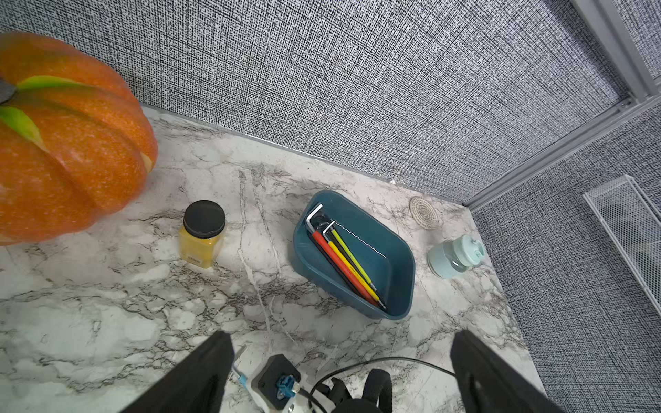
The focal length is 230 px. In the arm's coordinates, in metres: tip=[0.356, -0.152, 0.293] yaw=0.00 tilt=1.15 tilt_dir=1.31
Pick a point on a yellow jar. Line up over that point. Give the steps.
Yellow jar: at (202, 235)
Spot straight below the gripper: (228, 371)
Gap right in the image: about -0.072 m
Gap up in the image: about 0.117 m
Image right, in the arm's axes = (cos(yaw), sin(yaw)) = (cos(0.00), sin(0.00)) = (1.000, 0.000)
Image up, in the arm's axes = (-sin(yaw), cos(yaw)) = (0.000, 1.000)
Move = gap right * image right + gap up * image up = -0.072 * (1.000, 0.000) + 0.117 * (0.000, 1.000) = (-0.072, 0.117) m
New position = tip + move = (0.356, -0.152) + (-0.072, 0.117) = (0.284, -0.035) m
Distance to move = sqrt((-0.072)^2 + 0.117^2) = 0.137 m
Lined up before the move (within 0.02 m)? 0.137 >= 0.02, so no
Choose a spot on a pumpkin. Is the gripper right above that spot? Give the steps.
Pumpkin: at (71, 143)
Spot straight below the gripper: (228, 371)
Gap right in the image: about -0.199 m
Gap up in the image: about 0.162 m
Image right, in the arm's axes = (cos(yaw), sin(yaw)) = (cos(0.00), sin(0.00)) = (1.000, 0.000)
Image up, in the arm's axes = (-sin(yaw), cos(yaw)) = (0.000, 1.000)
Move = gap right * image right + gap up * image up = -0.199 * (1.000, 0.000) + 0.162 * (0.000, 1.000) = (-0.199, 0.162) m
New position = tip + move = (0.356, -0.152) + (-0.199, 0.162) = (0.157, 0.010) m
Distance to move = sqrt((-0.199)^2 + 0.162^2) = 0.257 m
Lined up (within 0.02 m)? 0.257 >= 0.02, so no
